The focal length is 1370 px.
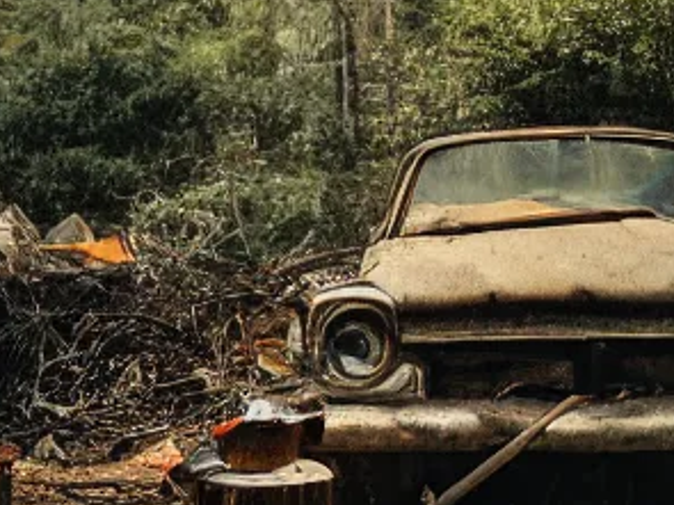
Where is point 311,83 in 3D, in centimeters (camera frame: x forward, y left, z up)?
(1981, 37, 246)

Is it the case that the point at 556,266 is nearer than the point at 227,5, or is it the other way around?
the point at 556,266

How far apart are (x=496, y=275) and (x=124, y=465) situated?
271 cm

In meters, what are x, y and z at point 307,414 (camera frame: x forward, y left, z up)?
(4.31, 0.09, -0.51)

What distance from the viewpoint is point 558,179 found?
6.32 meters

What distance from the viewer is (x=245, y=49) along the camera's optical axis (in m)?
22.6

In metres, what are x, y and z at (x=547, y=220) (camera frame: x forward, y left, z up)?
(5.79, -0.89, 0.14)

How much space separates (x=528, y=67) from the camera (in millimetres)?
14254

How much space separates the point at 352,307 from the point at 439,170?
1.53 m

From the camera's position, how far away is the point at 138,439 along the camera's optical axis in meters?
7.44

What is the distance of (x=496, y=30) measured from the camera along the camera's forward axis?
1417 cm

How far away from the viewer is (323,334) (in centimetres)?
518

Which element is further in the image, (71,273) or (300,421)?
(71,273)

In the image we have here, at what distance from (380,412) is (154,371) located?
11.3 ft

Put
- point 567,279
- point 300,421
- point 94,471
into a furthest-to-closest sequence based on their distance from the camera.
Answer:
1. point 94,471
2. point 567,279
3. point 300,421

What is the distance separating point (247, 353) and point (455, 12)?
781 cm

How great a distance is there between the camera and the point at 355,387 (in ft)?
16.9

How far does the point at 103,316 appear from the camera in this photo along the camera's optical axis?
27.6 feet

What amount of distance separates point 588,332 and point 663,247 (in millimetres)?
556

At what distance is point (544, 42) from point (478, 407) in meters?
9.53

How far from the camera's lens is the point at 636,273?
5.08 metres

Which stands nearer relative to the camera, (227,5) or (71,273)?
(71,273)

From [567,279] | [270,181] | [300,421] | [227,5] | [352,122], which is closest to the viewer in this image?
[300,421]
